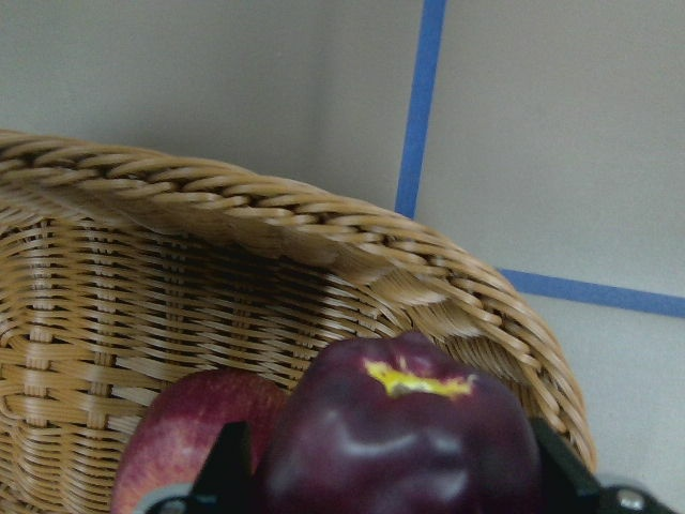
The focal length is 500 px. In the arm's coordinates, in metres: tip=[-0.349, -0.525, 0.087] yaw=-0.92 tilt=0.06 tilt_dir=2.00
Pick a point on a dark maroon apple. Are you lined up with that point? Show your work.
Dark maroon apple: pixel (391, 427)
Going straight down, the gripper lands at: (381, 436)
Error right in the picture ~ 0.003 m
Error up in the picture ~ 0.019 m
Picture right, in the arm's axes = (cos(yaw), sin(yaw)) = (cos(-0.92), sin(-0.92)) = (0.606, -0.796)
Picture up, in the arm's axes = (-sin(yaw), cos(yaw)) = (0.796, 0.606)
Move = error right * picture right + error up * picture up = 0.003 * (0.606, -0.796) + 0.019 * (0.796, 0.606) = (0.017, 0.009) m
Goal = tip + move = (-0.349, -0.525) + (0.017, 0.009) = (-0.332, -0.516) m
Distance to move = sqrt(0.017**2 + 0.009**2) = 0.019 m
Lined up (within 0.02 m)? 0.019 < 0.02, so yes
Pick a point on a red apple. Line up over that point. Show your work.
Red apple: pixel (169, 444)
Going straight down, the gripper lands at: (381, 436)
Error right in the picture ~ -0.080 m
Error up in the picture ~ -0.014 m
Picture right, in the arm's axes = (cos(yaw), sin(yaw)) = (cos(-0.92), sin(-0.92)) = (0.606, -0.796)
Picture up, in the arm's axes = (-sin(yaw), cos(yaw)) = (0.796, 0.606)
Move = error right * picture right + error up * picture up = -0.080 * (0.606, -0.796) + (-0.014) * (0.796, 0.606) = (-0.060, 0.055) m
Goal = tip + move = (-0.349, -0.525) + (-0.060, 0.055) = (-0.409, -0.470) m
Distance to move = sqrt((-0.060)**2 + 0.055**2) = 0.081 m
Lined up already (within 0.02 m)? 0.081 >= 0.02, so no
